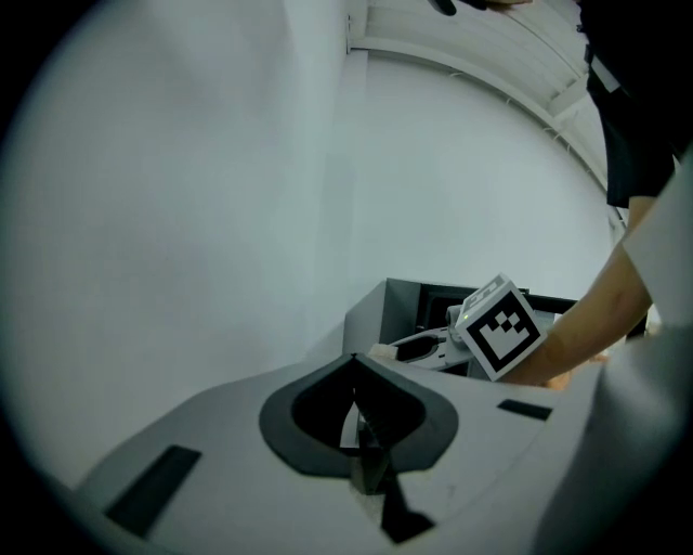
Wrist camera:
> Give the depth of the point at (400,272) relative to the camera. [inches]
~28.7 inches
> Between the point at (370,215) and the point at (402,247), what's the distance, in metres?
~0.207 metres
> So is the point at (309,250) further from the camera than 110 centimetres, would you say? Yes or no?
no
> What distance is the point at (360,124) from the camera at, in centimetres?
~69.2 centimetres
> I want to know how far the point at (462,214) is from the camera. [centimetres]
~71.9 centimetres
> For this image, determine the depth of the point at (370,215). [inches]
~28.1 inches
